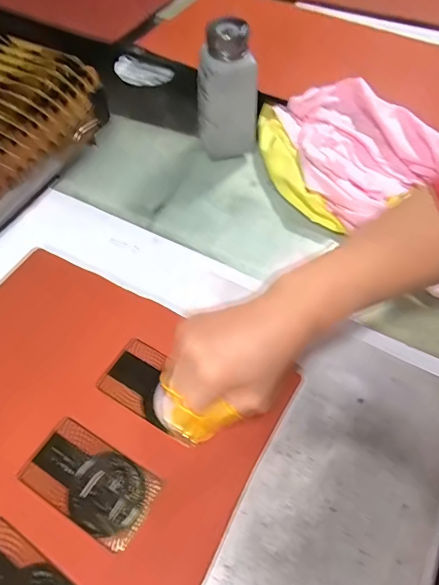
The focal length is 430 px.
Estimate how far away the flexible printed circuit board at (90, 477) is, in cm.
28.3
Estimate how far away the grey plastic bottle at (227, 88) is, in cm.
43.8
